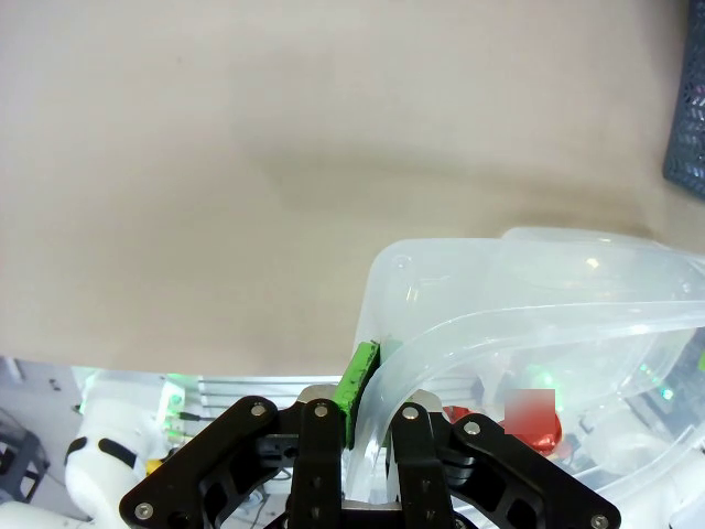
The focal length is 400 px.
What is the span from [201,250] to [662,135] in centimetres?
55.3

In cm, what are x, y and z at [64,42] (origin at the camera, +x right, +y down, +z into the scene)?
(-26.1, -20.6, 24.9)

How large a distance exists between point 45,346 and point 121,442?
0.526ft

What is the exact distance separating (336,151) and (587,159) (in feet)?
0.903

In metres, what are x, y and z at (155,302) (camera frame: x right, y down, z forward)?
(-0.206, 0.034, 0.383)

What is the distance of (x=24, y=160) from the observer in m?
0.289

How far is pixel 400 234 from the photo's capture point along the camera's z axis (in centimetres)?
38.9

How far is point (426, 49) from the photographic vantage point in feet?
1.009

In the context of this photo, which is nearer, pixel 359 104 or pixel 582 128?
pixel 359 104

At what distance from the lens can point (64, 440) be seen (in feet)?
5.062

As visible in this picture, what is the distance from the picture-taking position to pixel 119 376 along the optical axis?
0.526 meters

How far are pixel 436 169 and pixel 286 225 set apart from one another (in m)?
0.150

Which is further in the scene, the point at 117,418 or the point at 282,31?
the point at 117,418

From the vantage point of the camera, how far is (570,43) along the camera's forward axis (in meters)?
0.314

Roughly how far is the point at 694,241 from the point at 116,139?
77.1 centimetres

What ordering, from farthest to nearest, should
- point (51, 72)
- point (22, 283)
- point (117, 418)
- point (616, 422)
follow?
1. point (616, 422)
2. point (117, 418)
3. point (22, 283)
4. point (51, 72)

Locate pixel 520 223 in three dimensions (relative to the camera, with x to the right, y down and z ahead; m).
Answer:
(0.180, -0.051, 0.402)

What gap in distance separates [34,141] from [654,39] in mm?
680

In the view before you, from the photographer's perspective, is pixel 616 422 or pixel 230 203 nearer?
pixel 230 203

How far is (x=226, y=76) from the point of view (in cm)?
29.7

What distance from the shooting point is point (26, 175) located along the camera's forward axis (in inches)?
11.67

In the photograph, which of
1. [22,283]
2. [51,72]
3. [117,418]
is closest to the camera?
[51,72]

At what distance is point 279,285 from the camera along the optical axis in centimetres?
39.5
